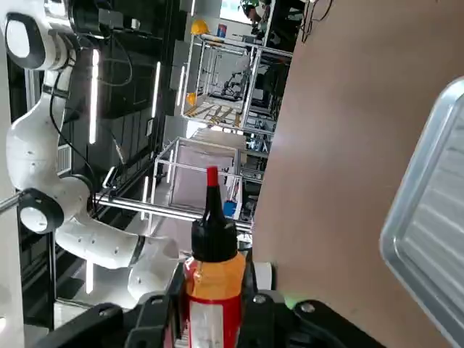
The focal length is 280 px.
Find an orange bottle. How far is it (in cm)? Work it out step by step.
Pixel: (214, 270)
Endpoints: (192, 257), (243, 257)
Span in pixels = 243 − 192 = 51 px
Real span ≈ 2.4 cm
Distance = focal length × real span ÷ span in pixels = 280 × 2.4 ÷ 51 = 13.2 cm
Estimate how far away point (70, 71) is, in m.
0.614
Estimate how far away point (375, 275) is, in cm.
34.0
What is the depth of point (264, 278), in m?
0.795
